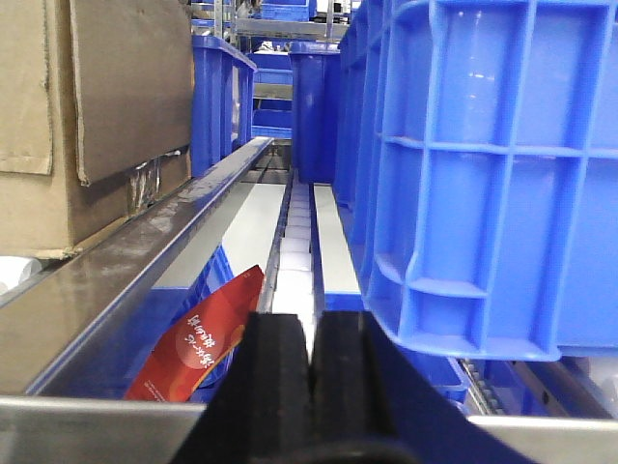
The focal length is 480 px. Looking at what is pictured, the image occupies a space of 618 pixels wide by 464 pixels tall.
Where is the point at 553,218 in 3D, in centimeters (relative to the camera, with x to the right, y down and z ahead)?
(9.7, 0.2, 18.9)

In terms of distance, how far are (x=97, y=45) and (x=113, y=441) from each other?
0.816ft

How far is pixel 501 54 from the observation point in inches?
6.90

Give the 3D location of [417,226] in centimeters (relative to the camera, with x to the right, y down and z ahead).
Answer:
(4.5, 0.5, 19.5)

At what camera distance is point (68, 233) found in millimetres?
287

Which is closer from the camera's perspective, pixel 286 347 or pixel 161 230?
pixel 286 347

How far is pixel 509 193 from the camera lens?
19.0 cm

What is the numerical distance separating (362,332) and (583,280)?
157 mm

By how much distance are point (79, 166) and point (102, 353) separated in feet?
0.450

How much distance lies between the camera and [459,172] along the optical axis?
0.609 ft

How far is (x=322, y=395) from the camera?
78 mm

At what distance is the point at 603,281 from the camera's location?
8.39 inches

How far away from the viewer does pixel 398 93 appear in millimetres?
209

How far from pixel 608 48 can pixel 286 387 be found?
0.603ft

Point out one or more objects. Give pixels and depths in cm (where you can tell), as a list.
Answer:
- box (87, 116): 29.7 cm
- big blue plastic bin (492, 174): 18.5 cm
- red printed packet (198, 343)

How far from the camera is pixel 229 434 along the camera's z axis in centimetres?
6.9

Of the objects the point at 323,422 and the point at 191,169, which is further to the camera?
the point at 191,169
